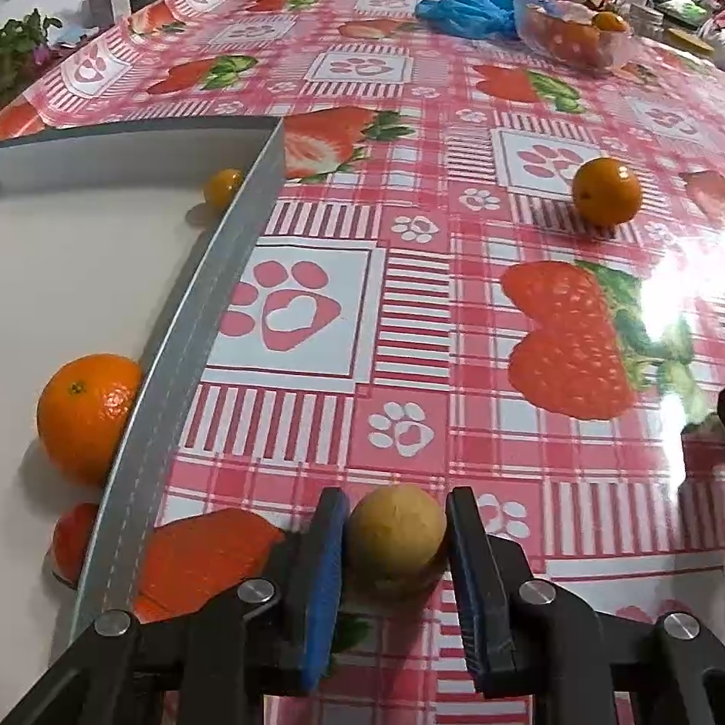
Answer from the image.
how wide the tan round fruit at column 395, row 528 is, in centimeters?
2.2
What distance is the white tray at column 69, row 243 from the camera at, in centimeters?
18.4
